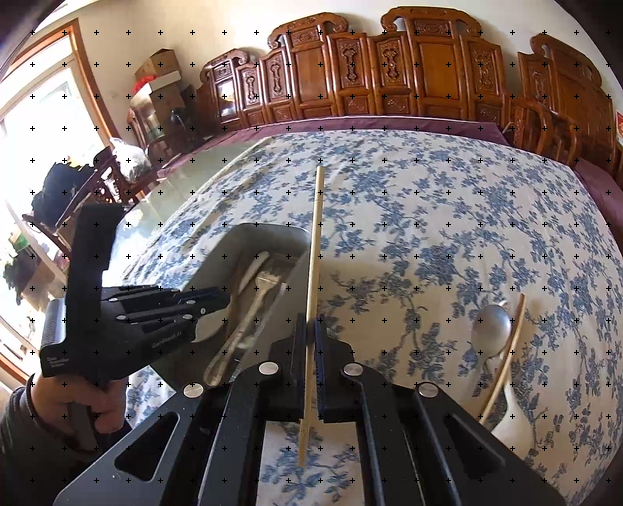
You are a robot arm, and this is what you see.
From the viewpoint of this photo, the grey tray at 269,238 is 299 millimeters away.
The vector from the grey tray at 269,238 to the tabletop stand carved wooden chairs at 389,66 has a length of 1191 millimeters.
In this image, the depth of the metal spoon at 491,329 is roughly 173 millimeters.
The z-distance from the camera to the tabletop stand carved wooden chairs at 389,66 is 853 millimeters.
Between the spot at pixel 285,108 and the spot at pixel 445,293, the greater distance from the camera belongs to the spot at pixel 285,108.
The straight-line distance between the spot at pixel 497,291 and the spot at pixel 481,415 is 135 millimeters.
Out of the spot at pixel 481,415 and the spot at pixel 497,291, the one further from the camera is the spot at pixel 497,291.
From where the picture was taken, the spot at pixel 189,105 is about 1536 millimeters away.
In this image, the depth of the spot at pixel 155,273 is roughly 373 millimeters.
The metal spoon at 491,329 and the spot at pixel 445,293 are 66 millimeters apart.
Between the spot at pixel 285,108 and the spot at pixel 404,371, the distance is 1526 millimeters.
